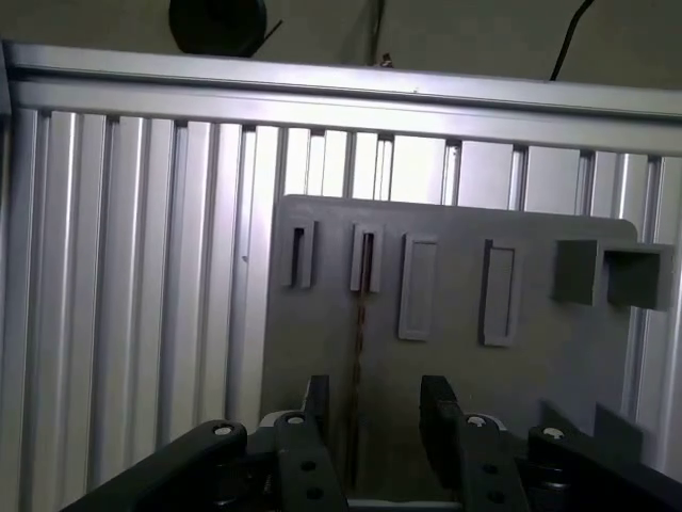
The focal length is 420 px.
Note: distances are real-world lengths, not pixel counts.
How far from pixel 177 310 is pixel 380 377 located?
0.124 m

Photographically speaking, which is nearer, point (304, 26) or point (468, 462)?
point (468, 462)

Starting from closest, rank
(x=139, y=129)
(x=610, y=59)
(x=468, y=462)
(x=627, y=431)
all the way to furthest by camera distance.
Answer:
(x=468, y=462) < (x=627, y=431) < (x=139, y=129) < (x=610, y=59)

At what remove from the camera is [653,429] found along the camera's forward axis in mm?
248

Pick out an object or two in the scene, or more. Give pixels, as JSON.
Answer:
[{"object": "grey holder", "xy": [458, 385]}]

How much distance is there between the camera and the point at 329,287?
0.776 ft

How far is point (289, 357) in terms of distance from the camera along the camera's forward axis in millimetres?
240

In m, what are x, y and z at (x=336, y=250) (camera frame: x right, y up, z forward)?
(-0.003, 0.006, 0.235)

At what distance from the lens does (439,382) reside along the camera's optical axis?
5.65 inches

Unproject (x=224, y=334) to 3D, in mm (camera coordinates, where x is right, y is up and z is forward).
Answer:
(-69, -43, 246)

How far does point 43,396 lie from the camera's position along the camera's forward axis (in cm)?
24.7

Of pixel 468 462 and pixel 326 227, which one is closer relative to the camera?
pixel 468 462

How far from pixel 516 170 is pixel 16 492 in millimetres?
350

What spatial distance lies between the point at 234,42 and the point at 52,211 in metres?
0.915

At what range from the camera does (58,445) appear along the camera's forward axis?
24.8cm

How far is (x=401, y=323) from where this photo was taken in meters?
0.231

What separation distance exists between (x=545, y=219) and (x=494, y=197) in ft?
0.098

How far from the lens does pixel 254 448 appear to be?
0.104 m
